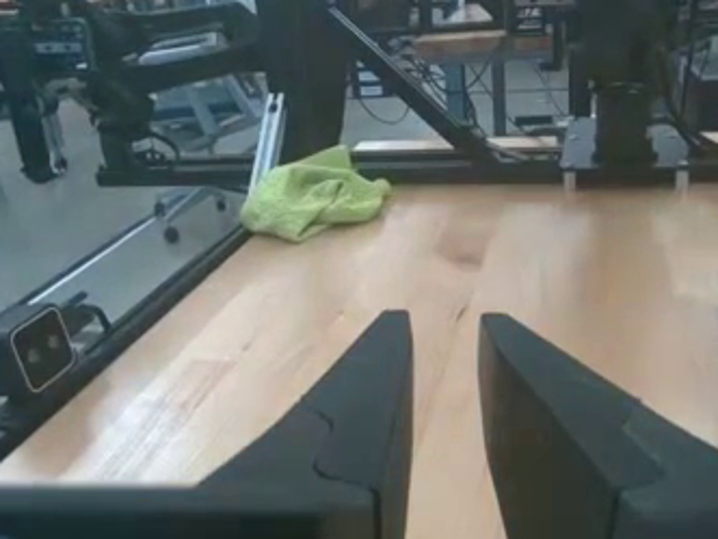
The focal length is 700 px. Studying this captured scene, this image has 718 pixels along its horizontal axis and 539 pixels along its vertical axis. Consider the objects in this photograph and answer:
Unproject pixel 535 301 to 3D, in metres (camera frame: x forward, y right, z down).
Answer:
(0.514, 0.129, 0.023)

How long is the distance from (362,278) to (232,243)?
160 millimetres

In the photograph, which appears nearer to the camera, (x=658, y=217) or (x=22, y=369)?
(x=22, y=369)

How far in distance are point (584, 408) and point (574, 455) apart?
1.0 centimetres

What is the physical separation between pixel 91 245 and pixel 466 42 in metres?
1.945

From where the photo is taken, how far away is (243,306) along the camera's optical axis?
1.841 feet

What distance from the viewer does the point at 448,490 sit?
0.348m

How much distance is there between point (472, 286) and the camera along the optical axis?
547 millimetres

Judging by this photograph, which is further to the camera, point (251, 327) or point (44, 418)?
point (251, 327)

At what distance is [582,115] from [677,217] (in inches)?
8.58

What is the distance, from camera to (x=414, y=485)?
354 mm

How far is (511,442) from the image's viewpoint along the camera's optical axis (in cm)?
8.8

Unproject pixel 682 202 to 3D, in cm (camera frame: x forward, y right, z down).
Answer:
(65.5, 30.5, -6.3)

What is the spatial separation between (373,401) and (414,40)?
2113mm

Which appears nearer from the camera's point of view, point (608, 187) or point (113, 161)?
point (608, 187)

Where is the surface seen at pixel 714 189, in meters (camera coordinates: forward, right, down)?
(0.681, 0.350, -0.079)

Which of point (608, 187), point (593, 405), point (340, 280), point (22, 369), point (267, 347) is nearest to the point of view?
point (593, 405)

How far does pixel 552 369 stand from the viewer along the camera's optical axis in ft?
0.297

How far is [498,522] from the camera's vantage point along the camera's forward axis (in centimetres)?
32.5

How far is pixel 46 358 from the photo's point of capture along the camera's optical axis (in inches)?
18.04

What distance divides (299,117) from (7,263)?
2.640 metres

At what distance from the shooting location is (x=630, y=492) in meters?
0.062

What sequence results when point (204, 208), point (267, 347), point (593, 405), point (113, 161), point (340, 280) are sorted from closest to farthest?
point (593, 405) → point (267, 347) → point (340, 280) → point (113, 161) → point (204, 208)
